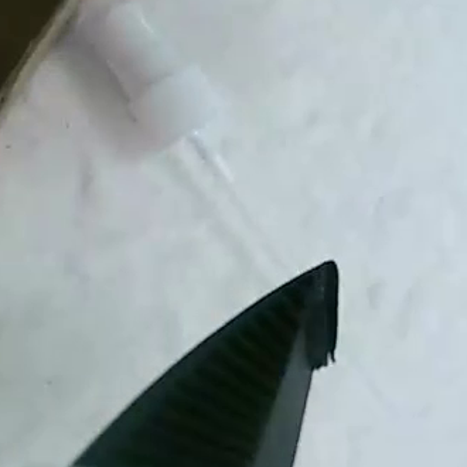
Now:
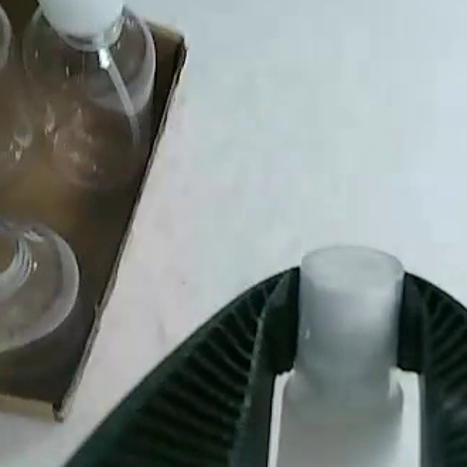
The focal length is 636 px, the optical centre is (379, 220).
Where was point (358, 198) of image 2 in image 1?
[380, 82]
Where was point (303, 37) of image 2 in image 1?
out of view
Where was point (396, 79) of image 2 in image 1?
out of view
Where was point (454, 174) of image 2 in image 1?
out of view
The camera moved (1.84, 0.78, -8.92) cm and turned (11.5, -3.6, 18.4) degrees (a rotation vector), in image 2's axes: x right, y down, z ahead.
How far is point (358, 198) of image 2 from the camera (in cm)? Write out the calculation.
Match in image 1: (380, 82)
Lens distortion: small
Without the rotation = (380, 82) rotated by (-11.5, 3.6, -18.4) degrees = (396, 210)
Shift in x = 396 - 358 = 38 px
Pixels from centre = 396 - 379 = 17 px
Depth = (focal length * move right - pixels from centre * move ahead) / shift = (636 * 1.84 - 17 * (-8.92)) / 38 = (1170.24 - (-151.64)) / 38 = 1321.88 / 38 = 34.8 cm
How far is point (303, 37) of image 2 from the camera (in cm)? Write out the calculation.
Match in image 1: out of view, so can't triangulate
Depth by eye ≈ 37.0 cm
